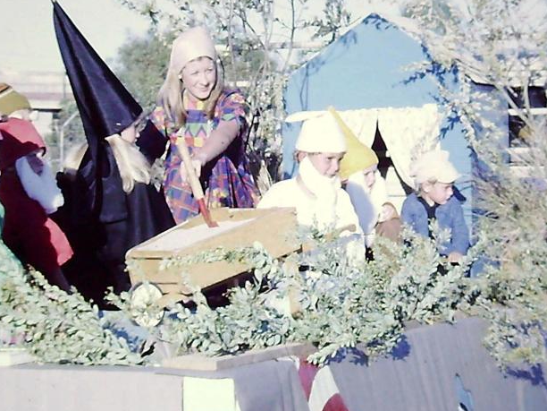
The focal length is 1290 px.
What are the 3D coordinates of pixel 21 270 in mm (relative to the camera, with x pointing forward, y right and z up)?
(3513, -686, -178)

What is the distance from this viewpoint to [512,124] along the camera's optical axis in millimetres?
14996

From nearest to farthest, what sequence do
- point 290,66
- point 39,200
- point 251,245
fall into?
point 251,245
point 39,200
point 290,66

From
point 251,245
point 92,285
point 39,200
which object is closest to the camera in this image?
point 251,245

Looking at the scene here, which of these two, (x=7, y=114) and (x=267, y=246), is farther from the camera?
(x=7, y=114)

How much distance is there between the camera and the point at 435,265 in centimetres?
430

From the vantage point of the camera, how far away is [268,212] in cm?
450

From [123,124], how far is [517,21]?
906 cm

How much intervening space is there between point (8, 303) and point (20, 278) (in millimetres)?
73

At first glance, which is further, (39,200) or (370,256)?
(39,200)

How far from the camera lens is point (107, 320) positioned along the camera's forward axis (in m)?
3.47

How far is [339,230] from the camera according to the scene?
4.00 metres

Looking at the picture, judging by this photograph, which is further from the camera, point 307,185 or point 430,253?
point 307,185

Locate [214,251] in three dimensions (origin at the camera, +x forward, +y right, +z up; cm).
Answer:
(398, -18, -14)

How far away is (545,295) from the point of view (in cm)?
517

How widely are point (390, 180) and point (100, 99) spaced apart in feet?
27.6

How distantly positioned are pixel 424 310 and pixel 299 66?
10.2 meters

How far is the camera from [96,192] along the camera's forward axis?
23.4 ft

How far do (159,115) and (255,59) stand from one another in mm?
7111

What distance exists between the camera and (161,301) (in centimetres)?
366

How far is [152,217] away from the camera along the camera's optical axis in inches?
284

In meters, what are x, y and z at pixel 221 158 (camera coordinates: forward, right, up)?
(6.74, -0.27, 0.25)
